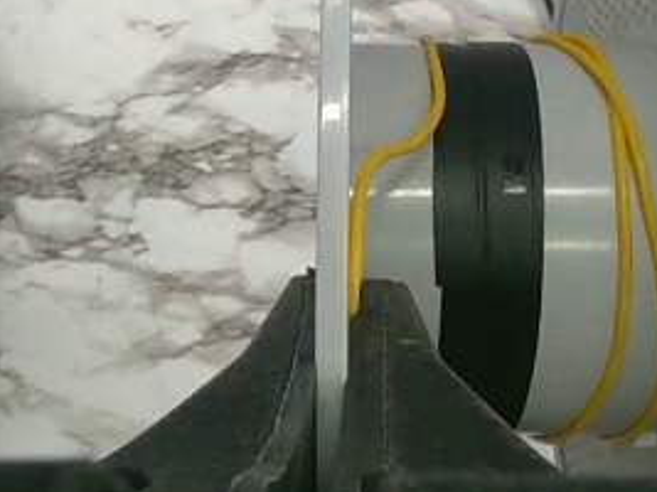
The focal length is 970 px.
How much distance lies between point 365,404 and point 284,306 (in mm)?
36

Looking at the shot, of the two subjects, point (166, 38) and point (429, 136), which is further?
point (166, 38)

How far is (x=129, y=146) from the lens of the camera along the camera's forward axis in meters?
0.53

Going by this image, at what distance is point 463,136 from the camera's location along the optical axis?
0.529 ft

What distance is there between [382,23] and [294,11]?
5.8 centimetres

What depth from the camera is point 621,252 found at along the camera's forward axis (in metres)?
0.16

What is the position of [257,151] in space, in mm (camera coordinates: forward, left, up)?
(547, 40, 54)

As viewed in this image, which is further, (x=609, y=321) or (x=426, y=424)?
(x=609, y=321)

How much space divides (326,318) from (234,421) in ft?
0.06

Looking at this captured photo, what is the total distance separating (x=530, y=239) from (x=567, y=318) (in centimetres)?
1.5

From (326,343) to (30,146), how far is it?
1.422 ft

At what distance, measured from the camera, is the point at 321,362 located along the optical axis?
105mm

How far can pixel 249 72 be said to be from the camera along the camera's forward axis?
0.56 metres

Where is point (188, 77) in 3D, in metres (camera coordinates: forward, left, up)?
(0.548, 0.079, 0.096)

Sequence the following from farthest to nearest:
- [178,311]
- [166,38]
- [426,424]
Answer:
[166,38]
[178,311]
[426,424]

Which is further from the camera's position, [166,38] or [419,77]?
[166,38]

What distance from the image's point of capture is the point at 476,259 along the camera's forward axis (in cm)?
16.0

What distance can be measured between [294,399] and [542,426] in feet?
0.29

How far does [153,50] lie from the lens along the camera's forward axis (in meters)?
0.55

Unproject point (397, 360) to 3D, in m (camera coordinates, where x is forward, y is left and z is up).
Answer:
(0.107, -0.008, -0.012)

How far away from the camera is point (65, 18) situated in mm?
536

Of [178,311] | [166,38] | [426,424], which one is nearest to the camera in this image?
[426,424]

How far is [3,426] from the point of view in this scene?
0.46 meters
